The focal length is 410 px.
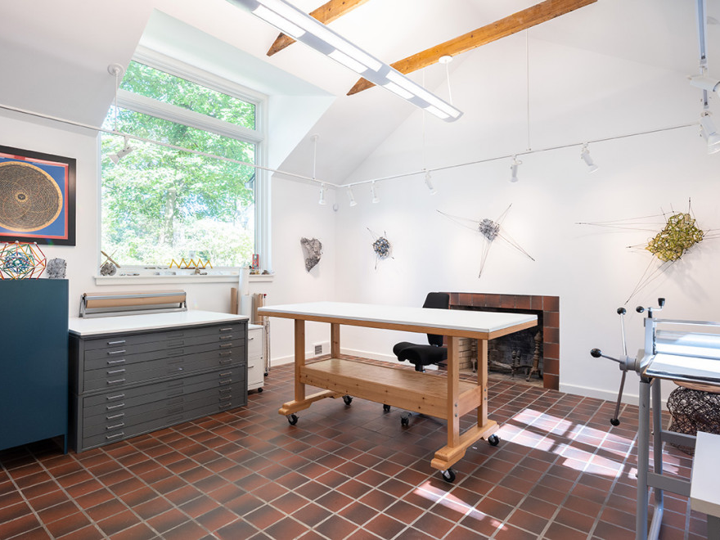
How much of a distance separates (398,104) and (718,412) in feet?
14.5

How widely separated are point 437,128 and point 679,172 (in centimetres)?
260

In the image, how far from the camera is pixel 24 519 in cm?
203

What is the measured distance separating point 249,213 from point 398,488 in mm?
3987

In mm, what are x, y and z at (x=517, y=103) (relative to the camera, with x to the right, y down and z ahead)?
(1772, -1883, 4772)

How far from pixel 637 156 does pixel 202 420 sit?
15.2 ft

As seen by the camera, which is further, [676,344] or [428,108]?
[428,108]

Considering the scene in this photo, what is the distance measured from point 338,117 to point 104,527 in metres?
4.48

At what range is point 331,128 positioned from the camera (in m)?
5.16

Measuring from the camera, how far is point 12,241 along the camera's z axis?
3.17m

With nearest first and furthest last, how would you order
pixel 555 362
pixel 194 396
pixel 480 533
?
pixel 480 533 < pixel 194 396 < pixel 555 362

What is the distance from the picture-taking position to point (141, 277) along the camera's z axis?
3.98 meters

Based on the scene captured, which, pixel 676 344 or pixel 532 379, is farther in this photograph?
pixel 532 379

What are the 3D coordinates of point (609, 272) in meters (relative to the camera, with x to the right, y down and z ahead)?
(2.45, 0.02, 4.19)

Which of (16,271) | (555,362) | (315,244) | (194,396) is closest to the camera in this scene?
(16,271)

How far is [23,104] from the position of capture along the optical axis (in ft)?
10.4

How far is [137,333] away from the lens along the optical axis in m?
3.06

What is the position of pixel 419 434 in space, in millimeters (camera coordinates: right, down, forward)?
(460, 1294, 3278)

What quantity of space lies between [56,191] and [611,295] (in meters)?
5.19

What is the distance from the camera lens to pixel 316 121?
4973 mm

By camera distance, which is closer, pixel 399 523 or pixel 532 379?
pixel 399 523

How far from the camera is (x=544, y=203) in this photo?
4.58 m

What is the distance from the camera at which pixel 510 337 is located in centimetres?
524
